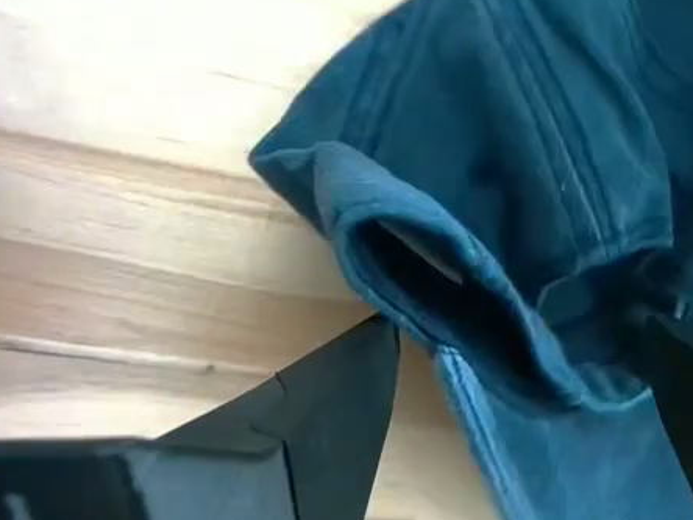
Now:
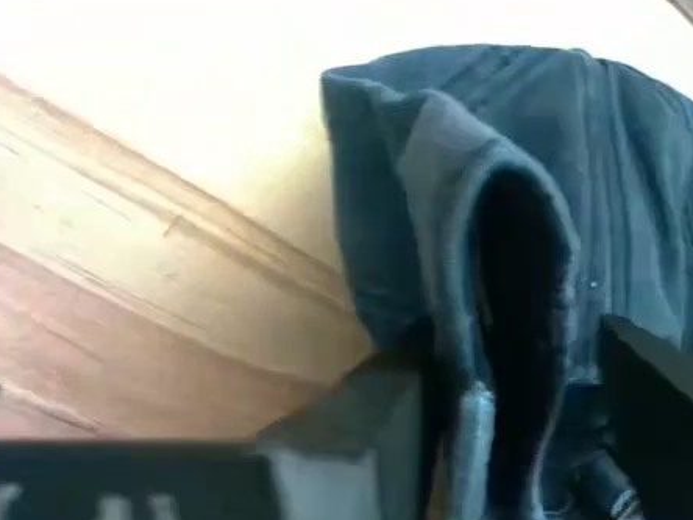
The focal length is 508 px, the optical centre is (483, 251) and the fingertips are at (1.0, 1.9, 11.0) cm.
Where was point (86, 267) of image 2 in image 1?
[221, 268]
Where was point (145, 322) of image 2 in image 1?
[283, 295]
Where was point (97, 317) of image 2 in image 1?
[247, 302]
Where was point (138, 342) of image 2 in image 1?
[280, 310]
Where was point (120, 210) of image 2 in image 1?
[229, 221]
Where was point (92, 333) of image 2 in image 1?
[248, 313]
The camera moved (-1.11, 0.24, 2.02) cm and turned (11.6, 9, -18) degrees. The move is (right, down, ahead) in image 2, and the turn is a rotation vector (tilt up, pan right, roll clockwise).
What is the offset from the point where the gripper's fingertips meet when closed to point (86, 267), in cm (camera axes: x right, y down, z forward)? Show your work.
Match in image 1: (221, 268)
Lens distortion: small, but the parallax is too slight for a reliable depth
Depth by eye ≈ 10.7 cm
Right of the camera ≈ -8.5 cm
Down from the camera ≈ 0.4 cm
From the fingertips = (right, down, depth) − fingertips = (-8.5, 0.4, 10.7) − (1.0, 1.9, 11.0) = (-9.5, -1.5, -0.3) cm
Between the fingers? no
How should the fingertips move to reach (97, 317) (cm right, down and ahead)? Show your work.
Match in image 1: (247, 302)
Lens distortion: small, but the parallax is too slight for a reliable depth
Depth by eye ≈ 10.8 cm
Right of the camera = (x − centre x) × depth ÷ focal length = (97 − 483) × 10.8 ÷ 508 = -8.2 cm
Down from the camera = (y − centre y) × depth ÷ focal length = (317 − 251) × 10.8 ÷ 508 = 1.4 cm
From the fingertips = (right, down, depth) − fingertips = (-8.2, 1.4, 10.8) − (1.0, 1.9, 11.0) = (-9.2, -0.5, -0.2) cm
Between the fingers? no
